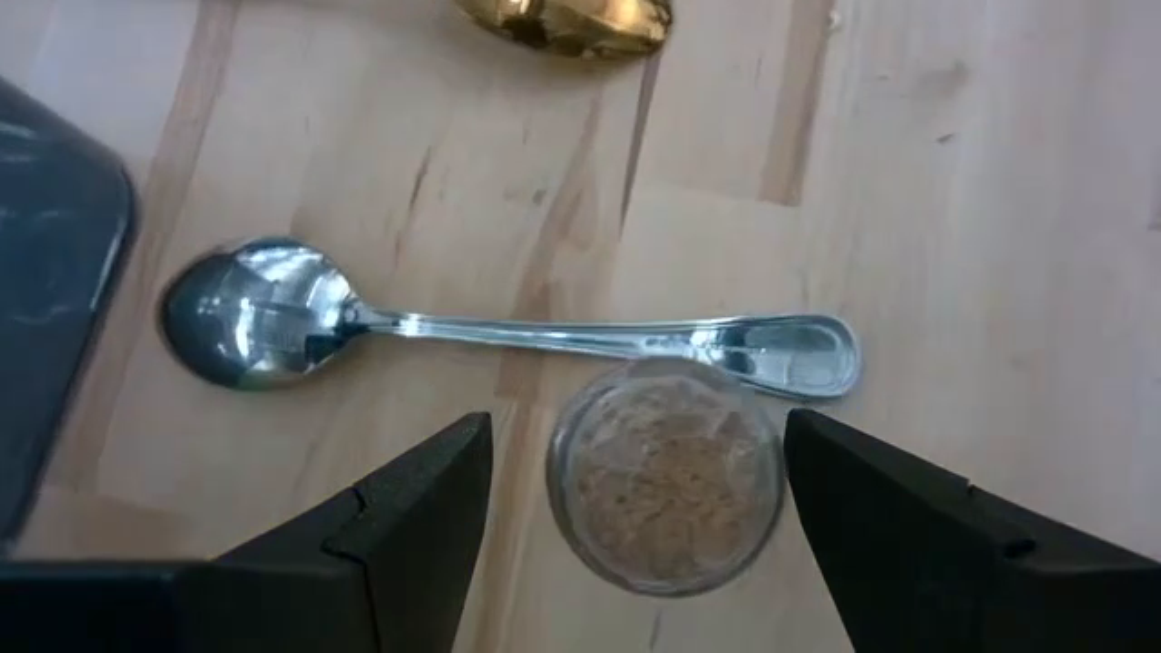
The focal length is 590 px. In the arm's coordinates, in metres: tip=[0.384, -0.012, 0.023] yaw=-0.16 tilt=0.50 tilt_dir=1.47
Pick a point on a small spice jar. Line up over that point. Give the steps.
Small spice jar: pixel (668, 476)
Going straight down, the gripper lands at: (640, 434)
Error right in the picture ≈ 0.003 m
Error up in the picture ≈ -0.006 m
Picture right, in the arm's axes = (cos(yaw), sin(yaw)) = (cos(-0.16), sin(-0.16)) = (0.987, -0.159)
Picture up, in the arm's axes = (-sin(yaw), cos(yaw)) = (0.159, 0.987)
Move = error right × picture right + error up × picture up = 0.003 × (0.987, -0.159) + (-0.006) × (0.159, 0.987) = (0.002, -0.006) m
Goal = tip + move = (0.384, -0.012) + (0.002, -0.006) = (0.386, -0.018) m
Length of the move = √(0.002² + (-0.006)²) = 0.006 m
Lined up already (within 0.02 m)? 0.006 < 0.02, so yes
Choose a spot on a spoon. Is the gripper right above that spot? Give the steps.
Spoon: pixel (507, 336)
Going straight down, the gripper lands at: (640, 434)
Error right in the picture ≈ -0.031 m
Error up in the picture ≈ 0.023 m
Picture right, in the arm's axes = (cos(yaw), sin(yaw)) = (cos(-0.16), sin(-0.16)) = (0.987, -0.159)
Picture up, in the arm's axes = (-sin(yaw), cos(yaw)) = (0.159, 0.987)
Move = error right × picture right + error up × picture up = -0.031 × (0.987, -0.159) + 0.023 × (0.159, 0.987) = (-0.027, 0.028) m
Goal = tip + move = (0.384, -0.012) + (-0.027, 0.028) = (0.357, 0.016) m
Length of the move = √((-0.027)² + 0.028²) = 0.039 m
Lined up (within 0.02 m)? 0.039 ≥ 0.02, so no
